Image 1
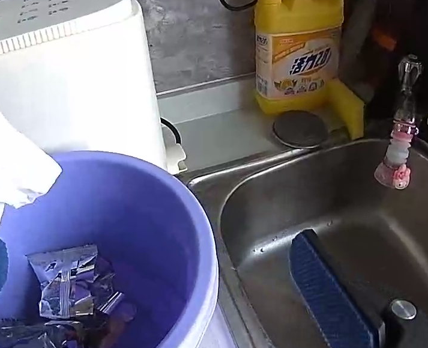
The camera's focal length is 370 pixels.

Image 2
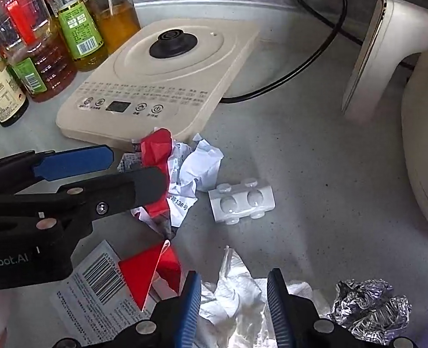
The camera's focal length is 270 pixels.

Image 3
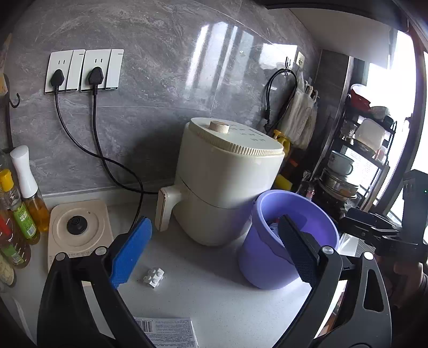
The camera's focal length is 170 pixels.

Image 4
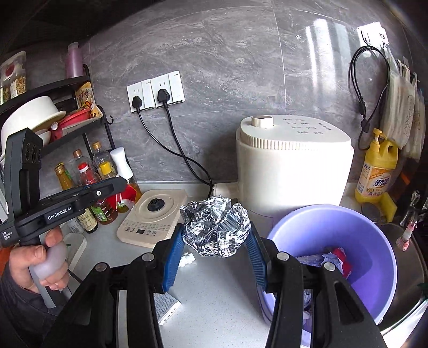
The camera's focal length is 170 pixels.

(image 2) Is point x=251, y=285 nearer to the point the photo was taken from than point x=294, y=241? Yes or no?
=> Yes
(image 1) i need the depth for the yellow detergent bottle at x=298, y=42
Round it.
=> 49 cm
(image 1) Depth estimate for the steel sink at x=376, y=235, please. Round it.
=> 58 cm
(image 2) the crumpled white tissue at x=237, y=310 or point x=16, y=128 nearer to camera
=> The crumpled white tissue at x=237, y=310
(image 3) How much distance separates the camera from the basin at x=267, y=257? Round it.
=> 24 cm
